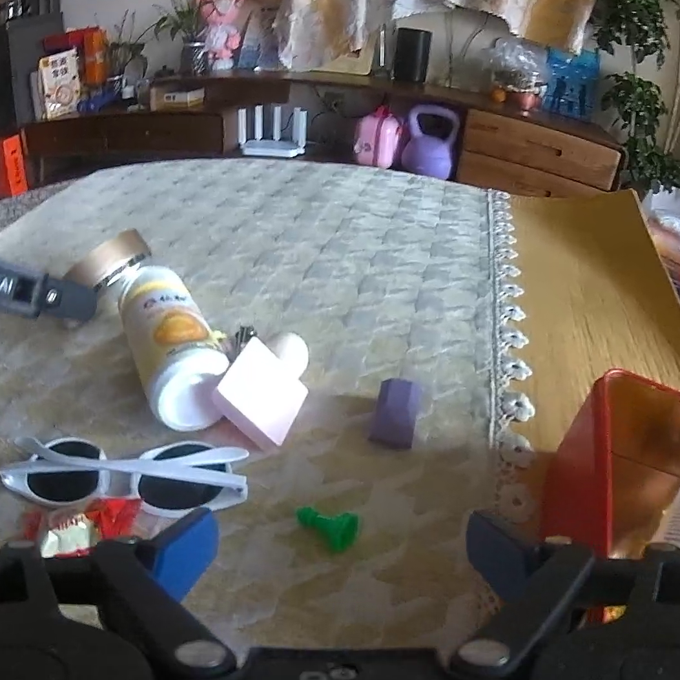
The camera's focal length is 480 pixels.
Of the white bottle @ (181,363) and the small purple block @ (392,427), which object has the smaller physical size?
Answer:
the small purple block
Pretend the robot grabs the white bottle and brings it to the small purple block @ (392,427). Does the gripper carry it left or right in the frame?
Answer:
right
